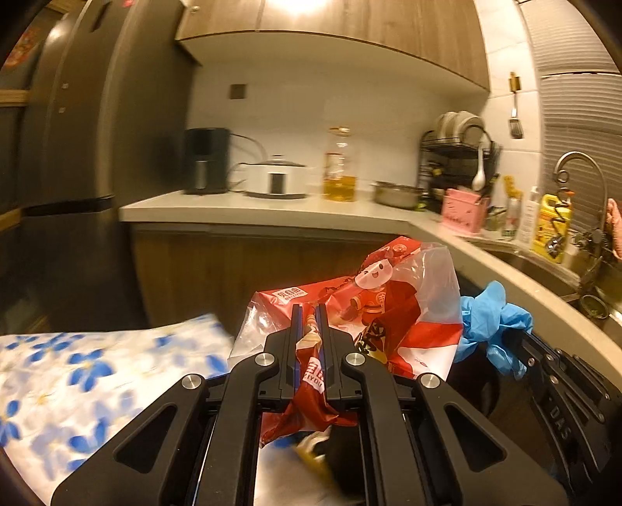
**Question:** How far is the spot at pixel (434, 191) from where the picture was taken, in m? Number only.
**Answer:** 1.15

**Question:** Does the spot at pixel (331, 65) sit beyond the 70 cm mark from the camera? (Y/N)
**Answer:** Y

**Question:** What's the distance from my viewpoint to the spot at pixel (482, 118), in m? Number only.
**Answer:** 0.88

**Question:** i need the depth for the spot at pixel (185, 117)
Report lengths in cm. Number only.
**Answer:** 100

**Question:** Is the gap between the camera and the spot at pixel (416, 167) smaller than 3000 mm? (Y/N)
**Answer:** Y

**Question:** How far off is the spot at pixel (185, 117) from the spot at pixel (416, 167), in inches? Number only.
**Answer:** 52

